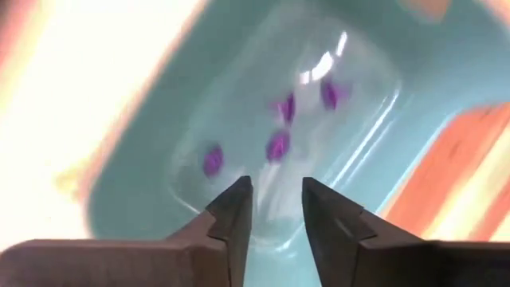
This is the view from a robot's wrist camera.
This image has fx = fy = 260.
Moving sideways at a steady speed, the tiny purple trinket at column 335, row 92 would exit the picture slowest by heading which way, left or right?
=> Left
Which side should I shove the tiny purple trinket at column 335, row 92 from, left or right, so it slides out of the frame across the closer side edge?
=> Left
